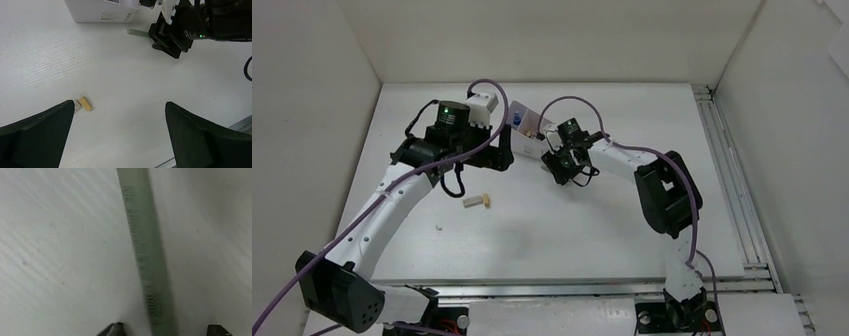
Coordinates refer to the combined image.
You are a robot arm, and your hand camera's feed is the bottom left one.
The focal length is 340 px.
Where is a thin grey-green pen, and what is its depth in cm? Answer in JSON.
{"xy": [145, 242], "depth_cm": 13.7}
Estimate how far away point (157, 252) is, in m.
0.138
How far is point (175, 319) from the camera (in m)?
0.149
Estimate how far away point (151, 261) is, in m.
0.139
